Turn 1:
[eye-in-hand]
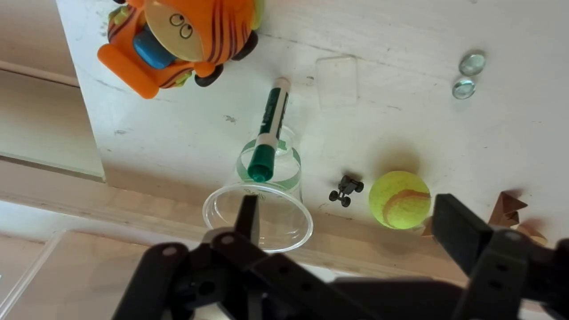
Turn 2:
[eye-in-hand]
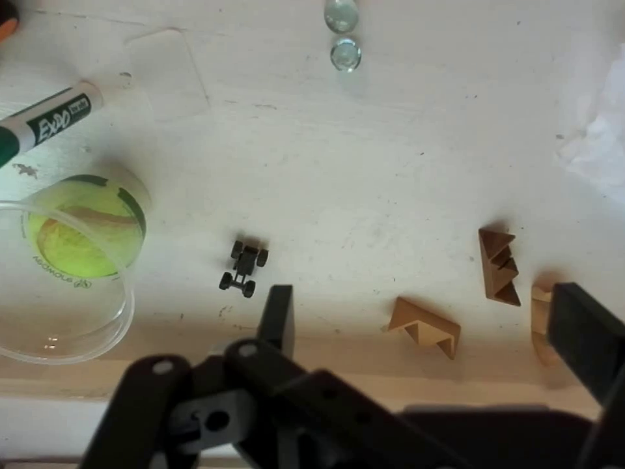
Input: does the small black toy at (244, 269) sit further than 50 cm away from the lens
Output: no
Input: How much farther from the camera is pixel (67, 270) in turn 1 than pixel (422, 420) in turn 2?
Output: 26.9 cm
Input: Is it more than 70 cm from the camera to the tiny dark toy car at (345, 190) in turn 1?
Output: no
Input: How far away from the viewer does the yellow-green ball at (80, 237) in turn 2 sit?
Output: 27.0 cm
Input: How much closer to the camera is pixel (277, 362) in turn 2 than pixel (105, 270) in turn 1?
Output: 25.8 cm
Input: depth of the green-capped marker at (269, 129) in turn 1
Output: 24.8 cm
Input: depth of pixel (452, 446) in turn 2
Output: 8.4 cm
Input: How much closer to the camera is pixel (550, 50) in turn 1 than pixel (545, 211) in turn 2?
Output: 8.4 cm
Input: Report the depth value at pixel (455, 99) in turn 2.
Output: 30.3 cm
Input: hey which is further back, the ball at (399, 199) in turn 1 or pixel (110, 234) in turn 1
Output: pixel (110, 234) in turn 1
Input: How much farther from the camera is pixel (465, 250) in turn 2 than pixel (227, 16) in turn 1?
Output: 14.0 cm
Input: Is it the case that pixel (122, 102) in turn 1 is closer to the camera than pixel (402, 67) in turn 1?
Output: no
